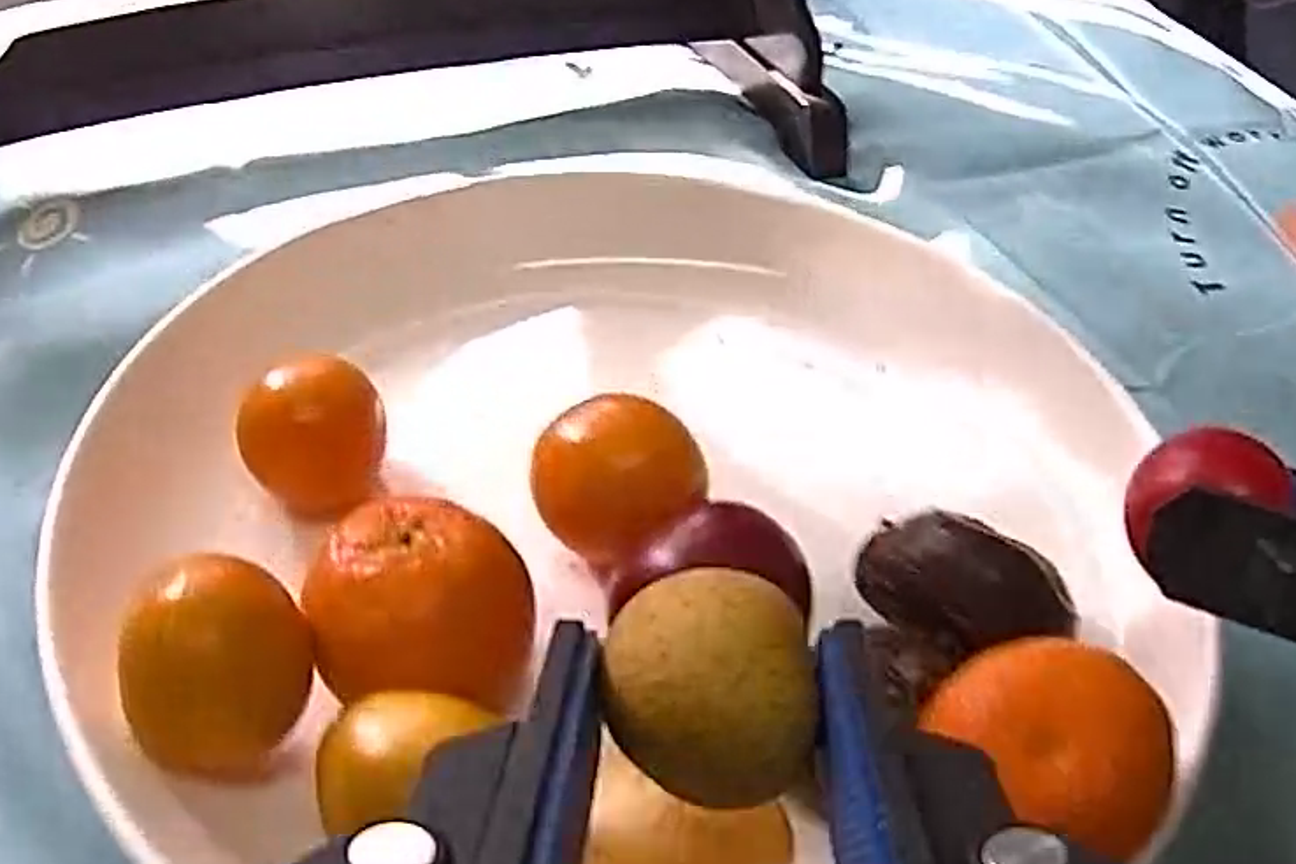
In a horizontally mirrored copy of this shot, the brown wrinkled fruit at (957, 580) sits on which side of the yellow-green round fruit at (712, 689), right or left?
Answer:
left
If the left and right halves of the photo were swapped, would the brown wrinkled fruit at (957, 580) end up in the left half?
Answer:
yes
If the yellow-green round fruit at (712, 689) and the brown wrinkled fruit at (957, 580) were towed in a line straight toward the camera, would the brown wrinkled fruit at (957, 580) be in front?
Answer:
no
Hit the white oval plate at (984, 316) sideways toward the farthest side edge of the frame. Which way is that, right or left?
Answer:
left
